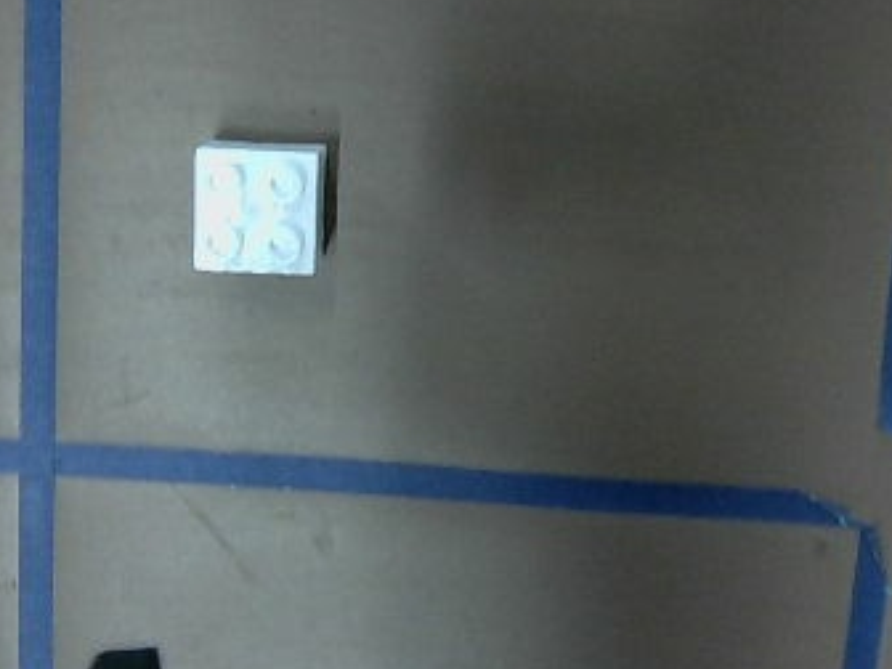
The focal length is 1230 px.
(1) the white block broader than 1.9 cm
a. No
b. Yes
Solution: b
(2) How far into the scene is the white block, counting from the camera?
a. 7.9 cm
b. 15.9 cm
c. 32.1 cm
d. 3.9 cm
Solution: c
